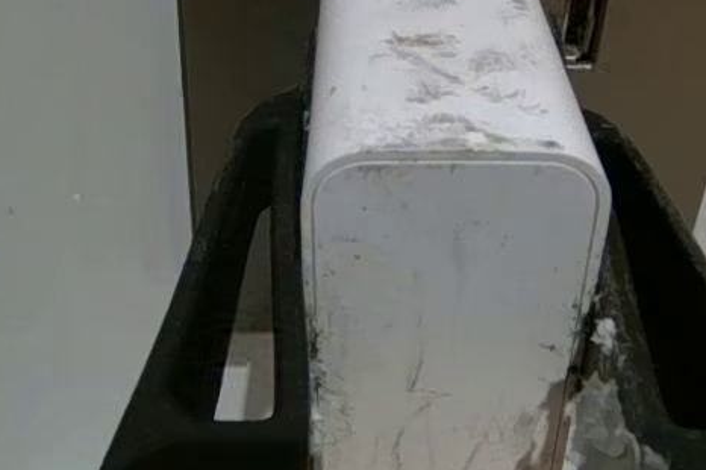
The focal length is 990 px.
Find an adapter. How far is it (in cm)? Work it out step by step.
Location: (449, 266)
Endpoints: (302, 256), (603, 256)
Apparent size = 603 - 302 = 301 px
True size ~ 3.0 cm
Depth = focal length * true size / apparent size = 990 * 3.0 / 301 = 9.9 cm
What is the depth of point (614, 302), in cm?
9.7
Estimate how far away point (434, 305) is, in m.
0.101
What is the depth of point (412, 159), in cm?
9.3
